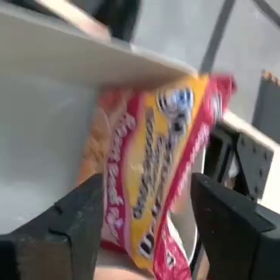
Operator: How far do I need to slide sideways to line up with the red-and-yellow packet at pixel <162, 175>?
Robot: 0.9 cm right.
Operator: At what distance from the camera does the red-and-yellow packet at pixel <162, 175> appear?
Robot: 14.8 cm.
